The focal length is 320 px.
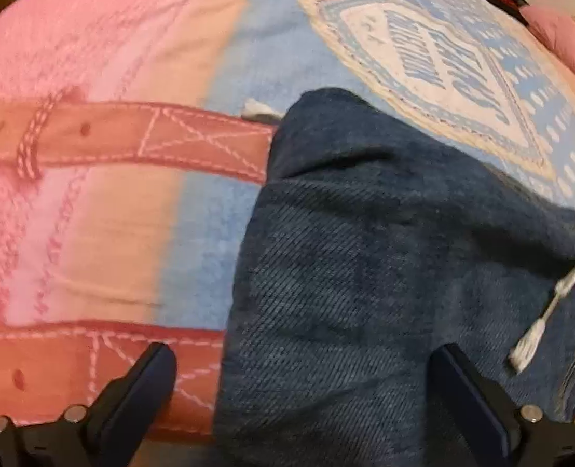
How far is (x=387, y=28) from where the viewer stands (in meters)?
0.294

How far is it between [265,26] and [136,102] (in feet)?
0.454

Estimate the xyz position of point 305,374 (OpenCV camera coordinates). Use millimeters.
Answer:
(5, 43, 90)

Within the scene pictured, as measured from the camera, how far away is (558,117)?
0.367 metres

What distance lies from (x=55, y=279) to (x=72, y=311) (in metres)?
0.016

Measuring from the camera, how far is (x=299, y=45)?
0.221 metres

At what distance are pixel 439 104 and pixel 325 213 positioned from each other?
0.218 metres

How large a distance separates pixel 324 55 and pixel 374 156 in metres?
0.162

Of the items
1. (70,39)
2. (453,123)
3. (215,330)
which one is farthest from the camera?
(453,123)

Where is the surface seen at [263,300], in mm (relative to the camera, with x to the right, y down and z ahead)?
(-7, 21, 97)

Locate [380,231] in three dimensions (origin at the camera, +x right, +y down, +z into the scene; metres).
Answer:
(0.032, -0.001, 0.106)

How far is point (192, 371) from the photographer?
0.333 feet

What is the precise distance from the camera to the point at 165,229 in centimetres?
12.1

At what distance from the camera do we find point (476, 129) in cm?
24.6

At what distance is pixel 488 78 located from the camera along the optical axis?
0.326 metres

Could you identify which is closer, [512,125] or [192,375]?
[192,375]

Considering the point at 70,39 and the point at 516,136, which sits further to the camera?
the point at 516,136

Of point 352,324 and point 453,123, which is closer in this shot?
point 352,324

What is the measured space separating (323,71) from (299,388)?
21.1 cm

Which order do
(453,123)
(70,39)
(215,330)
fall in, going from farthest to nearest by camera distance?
(453,123)
(70,39)
(215,330)

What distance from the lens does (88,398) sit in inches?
3.25

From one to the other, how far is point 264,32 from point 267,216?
190mm

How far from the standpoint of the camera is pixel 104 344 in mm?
96
